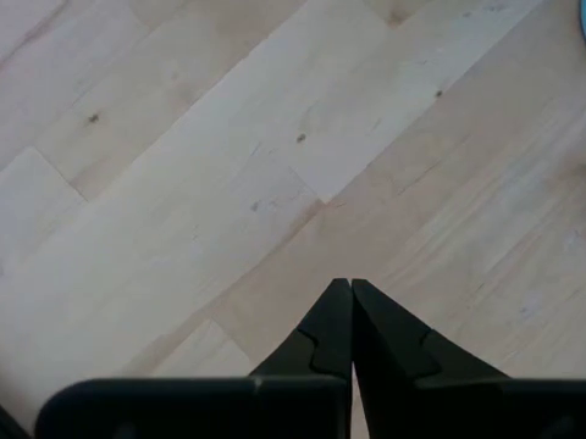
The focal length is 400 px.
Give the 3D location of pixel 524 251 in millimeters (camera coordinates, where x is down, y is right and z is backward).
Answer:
(19, 136, -225)

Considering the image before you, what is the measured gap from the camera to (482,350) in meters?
0.224

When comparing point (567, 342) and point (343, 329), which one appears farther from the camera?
point (567, 342)

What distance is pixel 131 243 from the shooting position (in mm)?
229

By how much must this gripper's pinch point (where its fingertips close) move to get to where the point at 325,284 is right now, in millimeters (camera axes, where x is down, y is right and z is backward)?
(17, 4, -117)

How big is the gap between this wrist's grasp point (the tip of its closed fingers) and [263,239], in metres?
0.123

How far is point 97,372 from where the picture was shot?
0.228 m

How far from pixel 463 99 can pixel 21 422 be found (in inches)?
12.39

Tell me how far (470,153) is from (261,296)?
147 mm

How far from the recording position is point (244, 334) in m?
0.227

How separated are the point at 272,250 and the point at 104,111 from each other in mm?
125

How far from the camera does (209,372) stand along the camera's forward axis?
0.227m

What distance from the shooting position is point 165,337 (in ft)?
0.746

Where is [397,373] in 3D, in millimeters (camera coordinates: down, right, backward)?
(25, 17, -62)

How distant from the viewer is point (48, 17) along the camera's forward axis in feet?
0.759

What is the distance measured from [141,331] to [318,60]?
18.6 cm

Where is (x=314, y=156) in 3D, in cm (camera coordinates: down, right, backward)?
(-3.6, 1.2, -22.8)

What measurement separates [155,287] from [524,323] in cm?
21.5

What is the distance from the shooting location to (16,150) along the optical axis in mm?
231

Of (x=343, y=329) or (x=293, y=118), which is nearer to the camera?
(x=343, y=329)

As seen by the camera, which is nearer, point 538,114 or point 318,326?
point 318,326

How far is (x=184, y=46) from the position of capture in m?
0.230

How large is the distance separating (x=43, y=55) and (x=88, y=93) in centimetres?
3.4

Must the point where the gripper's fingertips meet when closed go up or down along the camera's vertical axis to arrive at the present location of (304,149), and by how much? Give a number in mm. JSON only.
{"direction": "up", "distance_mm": 60}

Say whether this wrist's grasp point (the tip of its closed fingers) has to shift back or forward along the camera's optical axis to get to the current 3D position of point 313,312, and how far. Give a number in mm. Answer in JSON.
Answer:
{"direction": "back", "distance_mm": 26}
